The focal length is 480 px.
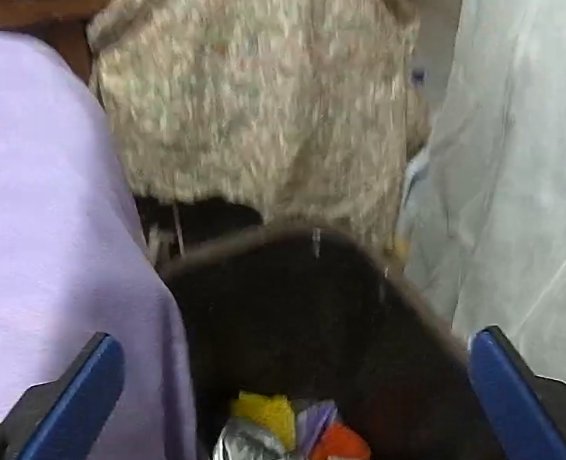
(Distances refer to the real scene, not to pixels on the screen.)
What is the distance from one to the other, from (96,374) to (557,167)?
0.483 metres

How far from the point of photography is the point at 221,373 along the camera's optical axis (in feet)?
1.641

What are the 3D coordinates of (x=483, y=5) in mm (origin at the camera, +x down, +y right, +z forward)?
(-278, 250, 509)

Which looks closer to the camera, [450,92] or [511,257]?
[511,257]

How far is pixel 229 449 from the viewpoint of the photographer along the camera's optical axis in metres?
0.440

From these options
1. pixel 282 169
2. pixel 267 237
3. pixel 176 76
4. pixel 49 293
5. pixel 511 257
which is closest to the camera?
pixel 49 293

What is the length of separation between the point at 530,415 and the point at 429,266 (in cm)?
72.8

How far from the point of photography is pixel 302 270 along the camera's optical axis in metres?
0.454

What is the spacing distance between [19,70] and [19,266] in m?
0.189

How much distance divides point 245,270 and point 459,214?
35.5 centimetres

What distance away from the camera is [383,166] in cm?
88.1

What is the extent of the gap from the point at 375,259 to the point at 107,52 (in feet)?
1.765

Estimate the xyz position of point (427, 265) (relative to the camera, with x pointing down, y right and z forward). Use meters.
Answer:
(0.062, 0.244, 0.786)

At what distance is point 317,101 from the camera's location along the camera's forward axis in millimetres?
772

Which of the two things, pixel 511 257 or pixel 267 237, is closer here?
pixel 267 237

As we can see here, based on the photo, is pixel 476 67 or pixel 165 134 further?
pixel 165 134

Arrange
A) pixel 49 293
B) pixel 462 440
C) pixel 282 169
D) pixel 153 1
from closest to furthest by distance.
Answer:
pixel 49 293
pixel 462 440
pixel 153 1
pixel 282 169

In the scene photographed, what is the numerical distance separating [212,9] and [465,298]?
545mm

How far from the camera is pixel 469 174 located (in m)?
0.602

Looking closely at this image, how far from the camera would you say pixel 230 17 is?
0.666 meters

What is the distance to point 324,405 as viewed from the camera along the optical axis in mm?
541

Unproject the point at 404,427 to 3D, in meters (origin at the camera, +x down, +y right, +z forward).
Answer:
(0.191, 0.115, 0.421)

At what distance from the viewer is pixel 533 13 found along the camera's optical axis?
1.395 ft
